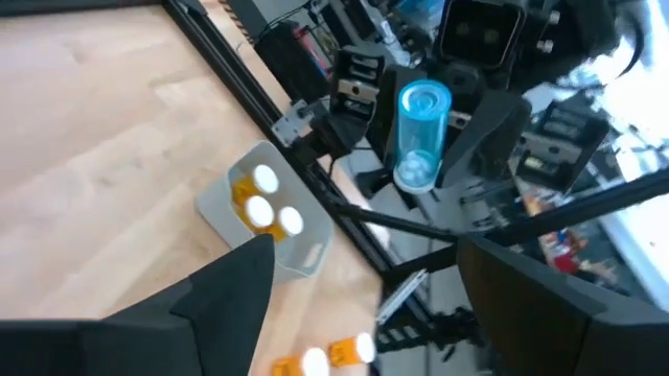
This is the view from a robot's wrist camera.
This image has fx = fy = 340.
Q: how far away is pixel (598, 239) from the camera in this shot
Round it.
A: Looks like 411 centimeters.
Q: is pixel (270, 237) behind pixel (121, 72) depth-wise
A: no
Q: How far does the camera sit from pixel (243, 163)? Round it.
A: Maybe 51 centimeters.
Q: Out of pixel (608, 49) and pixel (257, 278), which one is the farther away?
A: Pixel (608, 49).
